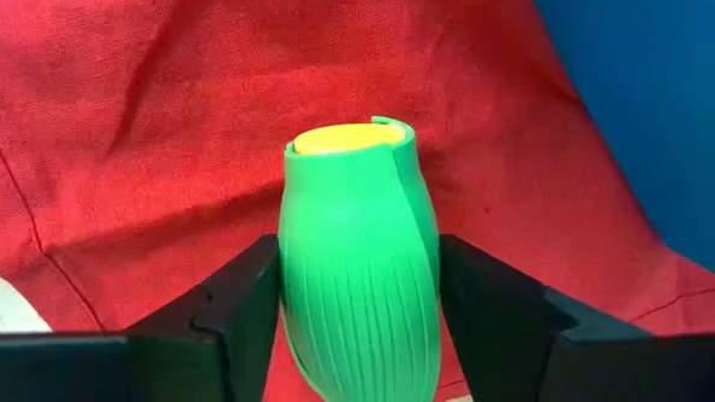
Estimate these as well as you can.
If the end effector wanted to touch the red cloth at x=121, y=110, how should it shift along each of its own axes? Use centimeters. It needs 6.8 centimetres to the left, 3.8 centimetres up and 1.3 centimetres forward.
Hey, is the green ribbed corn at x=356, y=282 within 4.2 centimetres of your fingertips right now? Yep
